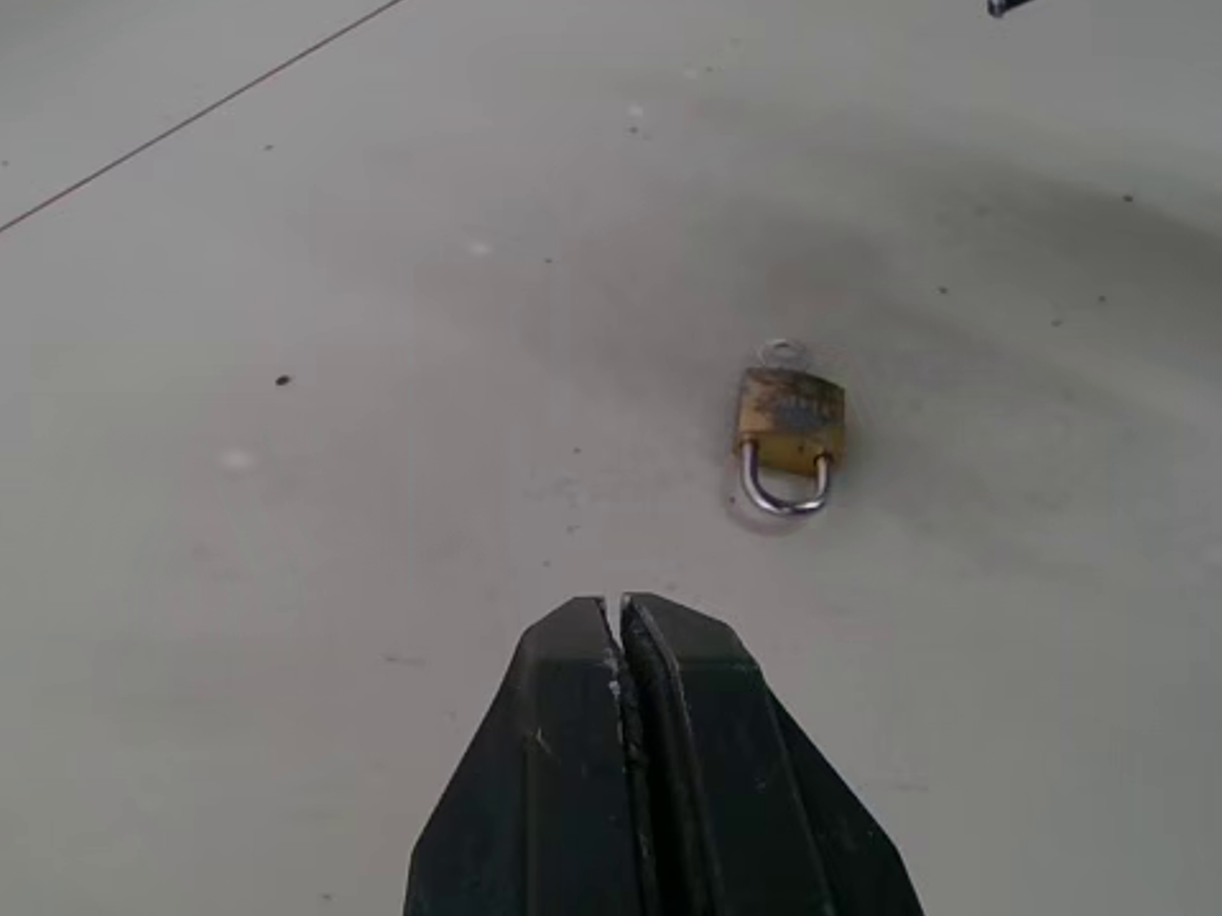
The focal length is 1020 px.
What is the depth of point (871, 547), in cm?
20.8
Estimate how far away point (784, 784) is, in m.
0.07
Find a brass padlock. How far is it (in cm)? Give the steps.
Location: (789, 419)
Edges: (736, 442), (843, 442)
Size in the image = 843 - 736 = 107 px
Actual size ≈ 2.3 cm
Depth = focal length × actual size / size in the image = 1020 × 2.3 / 107 = 21.9 cm
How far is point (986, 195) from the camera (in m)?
0.29
